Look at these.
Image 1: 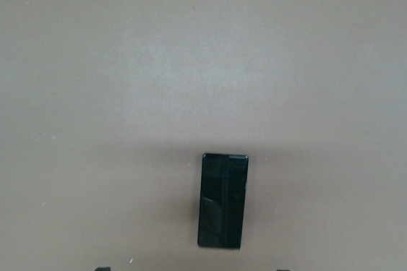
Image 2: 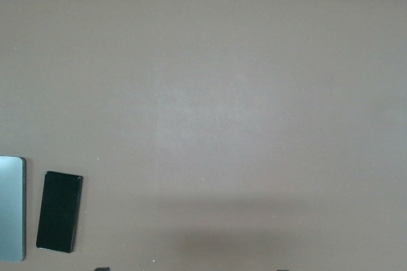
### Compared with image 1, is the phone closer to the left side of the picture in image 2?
yes

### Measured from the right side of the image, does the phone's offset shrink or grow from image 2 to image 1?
shrink

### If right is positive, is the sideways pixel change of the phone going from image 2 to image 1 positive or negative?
positive

